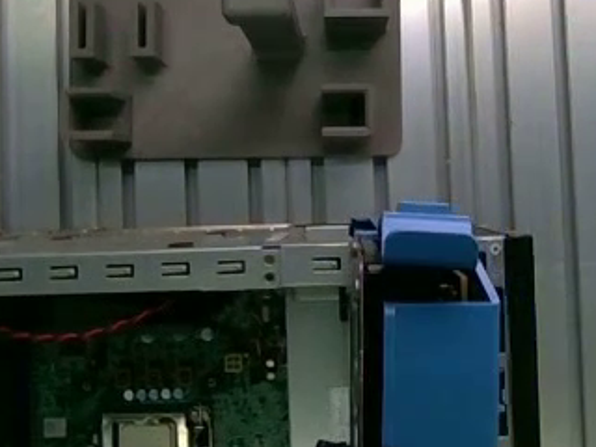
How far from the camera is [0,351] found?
0.431 m

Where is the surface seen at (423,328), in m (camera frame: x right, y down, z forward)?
(0.021, 0.018, 0.124)

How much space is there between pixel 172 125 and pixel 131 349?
0.137 metres

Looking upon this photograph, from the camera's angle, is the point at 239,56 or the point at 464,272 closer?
the point at 464,272

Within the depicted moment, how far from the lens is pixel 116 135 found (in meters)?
0.439

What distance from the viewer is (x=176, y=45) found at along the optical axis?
1.508 feet

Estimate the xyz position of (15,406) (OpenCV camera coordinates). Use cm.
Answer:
(-16.1, 10.4, 44.9)

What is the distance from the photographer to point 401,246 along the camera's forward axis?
0.127 m

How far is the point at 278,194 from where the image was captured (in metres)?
0.467

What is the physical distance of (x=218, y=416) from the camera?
0.457m

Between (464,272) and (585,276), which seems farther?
(585,276)

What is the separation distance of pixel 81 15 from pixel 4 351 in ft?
0.649

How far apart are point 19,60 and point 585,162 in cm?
36.5

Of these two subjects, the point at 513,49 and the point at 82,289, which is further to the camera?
the point at 513,49

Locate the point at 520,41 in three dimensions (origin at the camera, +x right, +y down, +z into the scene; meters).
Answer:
(0.143, -0.116, 0.454)

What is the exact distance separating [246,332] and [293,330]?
14.5cm

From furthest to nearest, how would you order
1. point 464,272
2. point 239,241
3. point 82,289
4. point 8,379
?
point 8,379
point 239,241
point 82,289
point 464,272

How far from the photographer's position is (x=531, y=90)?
0.454 meters

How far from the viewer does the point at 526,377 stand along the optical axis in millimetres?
296

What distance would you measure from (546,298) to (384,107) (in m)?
0.159

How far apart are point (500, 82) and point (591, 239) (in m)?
0.116

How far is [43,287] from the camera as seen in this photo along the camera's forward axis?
11.95 inches

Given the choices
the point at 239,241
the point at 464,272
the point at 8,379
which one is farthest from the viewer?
the point at 8,379
